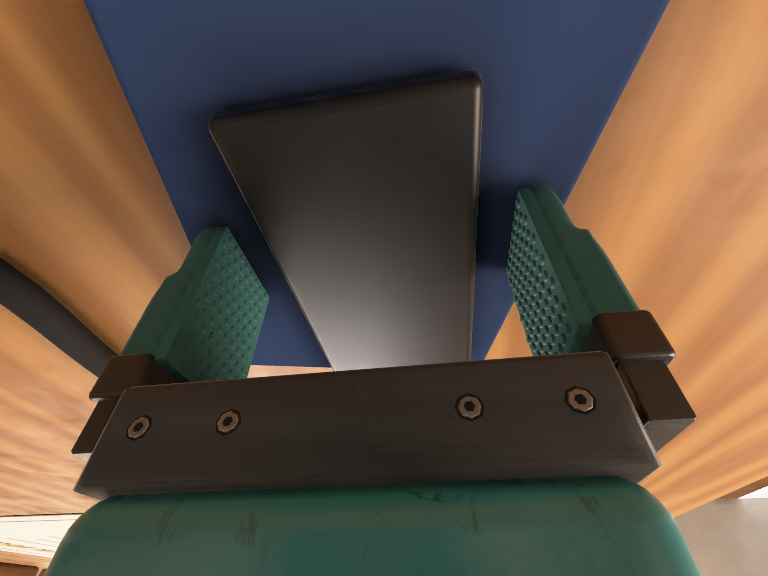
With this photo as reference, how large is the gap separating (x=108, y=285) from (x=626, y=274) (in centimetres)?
25.3

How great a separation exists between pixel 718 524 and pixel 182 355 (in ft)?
18.445

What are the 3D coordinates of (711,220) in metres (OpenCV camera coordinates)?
(0.136, -0.028, 0.150)

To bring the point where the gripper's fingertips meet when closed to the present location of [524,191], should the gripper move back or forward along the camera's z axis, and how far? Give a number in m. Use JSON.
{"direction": "back", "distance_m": 0.021}

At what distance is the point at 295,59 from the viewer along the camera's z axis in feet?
0.286

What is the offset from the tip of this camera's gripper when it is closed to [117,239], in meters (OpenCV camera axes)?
(-0.113, -0.008, 0.027)

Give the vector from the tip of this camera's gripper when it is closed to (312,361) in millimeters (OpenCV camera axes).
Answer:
(-35, 52, 60)

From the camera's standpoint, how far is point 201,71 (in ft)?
0.292

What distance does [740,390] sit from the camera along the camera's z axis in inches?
10.37

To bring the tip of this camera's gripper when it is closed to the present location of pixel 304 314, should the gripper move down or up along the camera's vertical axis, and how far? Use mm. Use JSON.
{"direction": "down", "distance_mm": 24}

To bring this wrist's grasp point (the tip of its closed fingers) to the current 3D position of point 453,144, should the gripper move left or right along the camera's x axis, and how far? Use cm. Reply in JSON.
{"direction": "right", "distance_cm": 2.1}

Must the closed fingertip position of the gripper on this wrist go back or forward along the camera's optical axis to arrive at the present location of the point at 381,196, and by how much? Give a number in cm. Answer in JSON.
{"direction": "back", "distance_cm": 2.4}

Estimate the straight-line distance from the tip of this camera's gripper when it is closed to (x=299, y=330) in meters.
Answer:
0.063

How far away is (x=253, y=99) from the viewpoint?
0.094m

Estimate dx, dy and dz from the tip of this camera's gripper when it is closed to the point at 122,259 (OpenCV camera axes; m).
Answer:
(-0.117, 0.000, 0.036)

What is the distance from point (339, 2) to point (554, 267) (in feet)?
0.254

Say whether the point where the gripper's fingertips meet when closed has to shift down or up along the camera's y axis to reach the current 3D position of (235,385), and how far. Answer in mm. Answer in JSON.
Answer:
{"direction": "down", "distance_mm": 33}

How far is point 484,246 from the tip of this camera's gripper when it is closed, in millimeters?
39

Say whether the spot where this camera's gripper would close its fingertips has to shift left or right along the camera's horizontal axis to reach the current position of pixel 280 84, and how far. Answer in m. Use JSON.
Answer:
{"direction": "left", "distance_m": 0.023}

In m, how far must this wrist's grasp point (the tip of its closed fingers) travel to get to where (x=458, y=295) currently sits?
0.037
